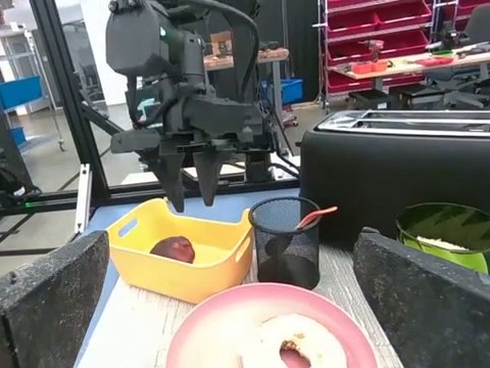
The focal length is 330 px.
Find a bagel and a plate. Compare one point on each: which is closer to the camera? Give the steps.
Bagel: at (291, 332), depth ≈ 33.1 cm
Plate: at (228, 316), depth ≈ 38.0 cm
Depths: 33.1 < 38.0
Closer to the camera: bagel
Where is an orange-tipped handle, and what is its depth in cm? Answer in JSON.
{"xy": [315, 214], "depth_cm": 38.5}
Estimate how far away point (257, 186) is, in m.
0.692
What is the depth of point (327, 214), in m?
0.457
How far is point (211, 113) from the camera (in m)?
0.358
